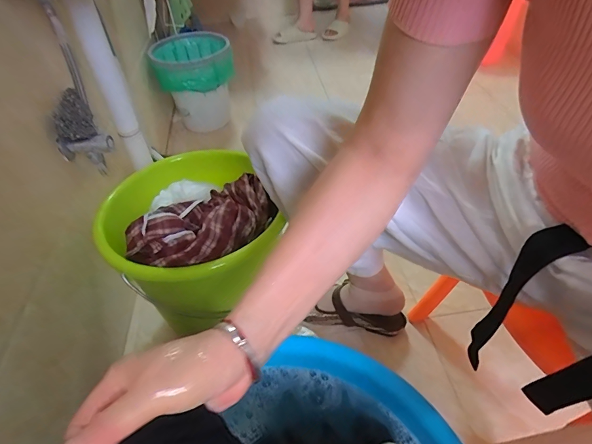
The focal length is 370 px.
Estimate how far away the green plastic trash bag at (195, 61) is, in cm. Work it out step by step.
Edges: (147, 60), (233, 61)
Actual size: about 28.8 cm
Size in pixels = sqrt((233 - 147)^2 + (61 - 60)^2) = 86 px
Depth = focal length * actual size / size in pixels = 370 * 28.8 / 86 = 123.9 cm
